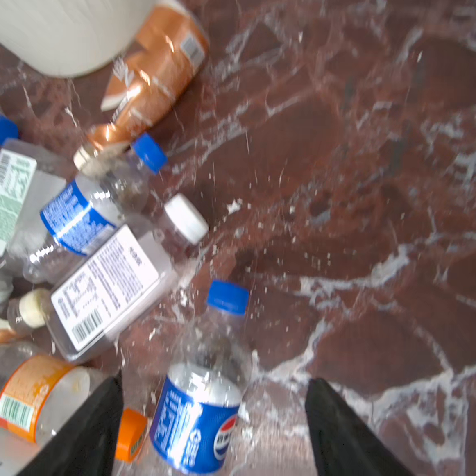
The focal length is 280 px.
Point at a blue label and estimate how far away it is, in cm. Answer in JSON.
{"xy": [192, 427], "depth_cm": 18.0}
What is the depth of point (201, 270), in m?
0.25
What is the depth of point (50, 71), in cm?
32.4
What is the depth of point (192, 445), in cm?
17.9
